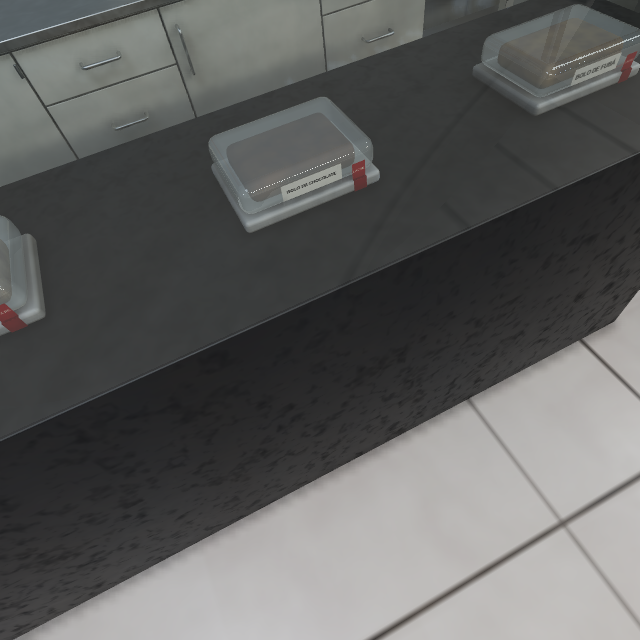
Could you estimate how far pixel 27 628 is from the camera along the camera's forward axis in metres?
1.14

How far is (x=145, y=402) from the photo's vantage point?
2.160 feet

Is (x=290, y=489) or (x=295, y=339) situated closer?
(x=295, y=339)

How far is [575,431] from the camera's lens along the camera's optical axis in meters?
1.31

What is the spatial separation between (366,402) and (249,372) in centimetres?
40.7

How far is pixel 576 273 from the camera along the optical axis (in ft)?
3.41

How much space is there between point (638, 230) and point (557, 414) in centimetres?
59.5

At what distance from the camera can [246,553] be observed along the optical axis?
47.97 inches

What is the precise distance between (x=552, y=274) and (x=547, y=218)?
23.5 centimetres

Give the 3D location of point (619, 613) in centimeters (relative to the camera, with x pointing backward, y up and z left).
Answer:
(-105.9, -70.5, -72.0)

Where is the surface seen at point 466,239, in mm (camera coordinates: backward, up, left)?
(-723, 132, -240)

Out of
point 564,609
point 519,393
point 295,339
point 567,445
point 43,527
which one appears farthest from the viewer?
point 519,393

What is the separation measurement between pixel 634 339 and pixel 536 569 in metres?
0.82

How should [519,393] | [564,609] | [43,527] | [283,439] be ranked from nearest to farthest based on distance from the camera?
[43,527] → [283,439] → [564,609] → [519,393]

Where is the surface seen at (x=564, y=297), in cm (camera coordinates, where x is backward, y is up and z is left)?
(-112.2, 5.7, -62.2)

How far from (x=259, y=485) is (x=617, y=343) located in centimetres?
123.7

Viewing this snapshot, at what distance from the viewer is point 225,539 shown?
1.24 m

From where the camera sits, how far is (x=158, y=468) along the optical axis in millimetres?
826

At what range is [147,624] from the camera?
1148 mm

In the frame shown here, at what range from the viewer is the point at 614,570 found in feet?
3.64

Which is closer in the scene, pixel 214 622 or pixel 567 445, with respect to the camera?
pixel 214 622

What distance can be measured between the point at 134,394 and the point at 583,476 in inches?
48.14

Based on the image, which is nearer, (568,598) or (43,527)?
(43,527)
